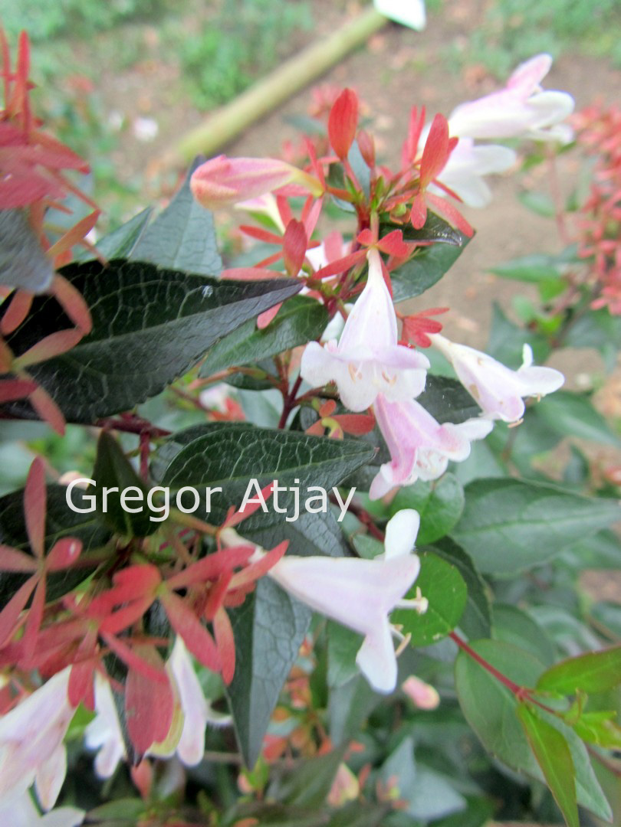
measured depth of the dark green leaf located at (263,465) ... 0.110 m
est. distance the bamboo stake located at (271,90) to the red bract located at (432,167) ... 0.753 m
farther of the pale pink bloom located at (360,593) and the bamboo stake ... the bamboo stake
the point at (443,37) to the reddish young leaf located at (148,703) straight line ... 0.922 m
nearer item, the point at (136,14) vs the reddish young leaf located at (148,703) ... the reddish young leaf located at (148,703)
the red bract located at (432,167) distance from lens ... 0.111 m
